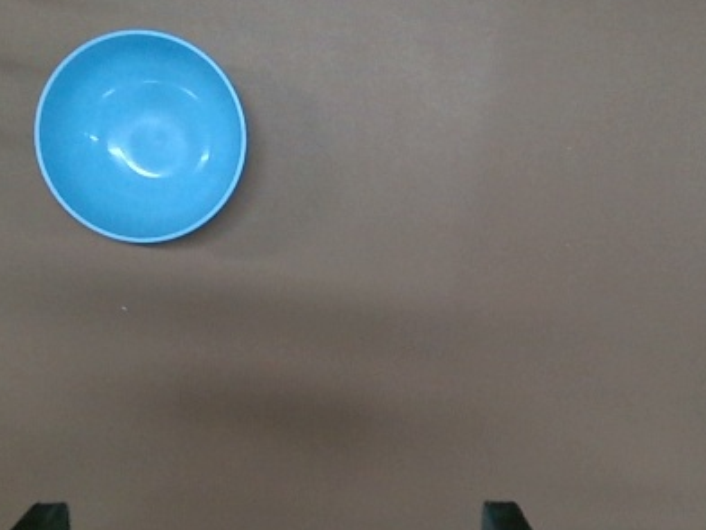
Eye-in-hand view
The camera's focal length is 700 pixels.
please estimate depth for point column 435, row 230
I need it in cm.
About 51.3 cm
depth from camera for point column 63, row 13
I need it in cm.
About 47.0 cm
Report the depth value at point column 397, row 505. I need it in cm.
About 54.2 cm
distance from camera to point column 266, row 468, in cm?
About 52.9 cm
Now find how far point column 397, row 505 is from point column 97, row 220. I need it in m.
About 0.309 m
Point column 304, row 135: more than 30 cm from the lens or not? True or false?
True
